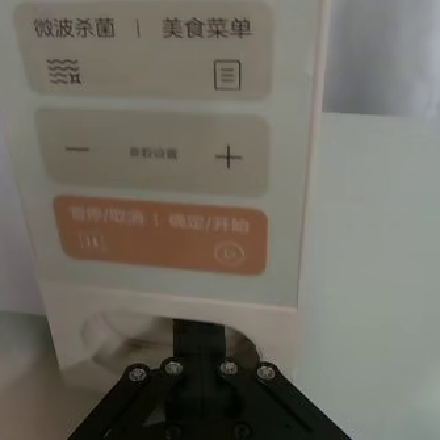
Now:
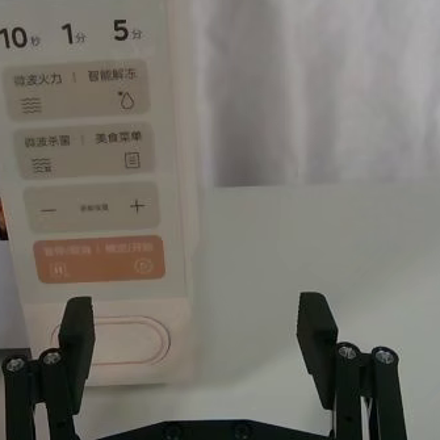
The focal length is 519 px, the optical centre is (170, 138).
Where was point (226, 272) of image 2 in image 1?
[337, 235]
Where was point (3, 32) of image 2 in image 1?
out of view
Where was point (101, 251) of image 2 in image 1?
[162, 222]
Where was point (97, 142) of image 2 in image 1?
[166, 35]
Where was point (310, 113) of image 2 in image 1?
out of view
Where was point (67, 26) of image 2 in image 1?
out of view
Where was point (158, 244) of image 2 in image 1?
[258, 224]
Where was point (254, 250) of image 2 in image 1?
[376, 206]
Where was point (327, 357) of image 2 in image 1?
on the gripper
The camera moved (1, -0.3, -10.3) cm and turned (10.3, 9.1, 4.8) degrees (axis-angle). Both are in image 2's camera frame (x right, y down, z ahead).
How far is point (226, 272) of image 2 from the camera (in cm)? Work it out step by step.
In image 1: (337, 235)
Lens distortion: small
Corrected for the turn = (337, 235) rotated by (-10.3, -9.1, -4.8) degrees = (267, 319)
Parallax in y = 319 - 272 = 47 px
Pixels from centre = 319 - 138 = 181 px
Depth = (focal length * move down - pixels from centre * move ahead) / parallax = (519 * (-0.3) - 181 * (-10.3)) / 47 = (-155.7 - (-1864.3)) / 47 = 1708.6 / 47 = 36.4 cm
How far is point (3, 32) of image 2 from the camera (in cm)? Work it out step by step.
In image 1: out of view, so can't triangulate
Estimated depth: about 20.3 cm
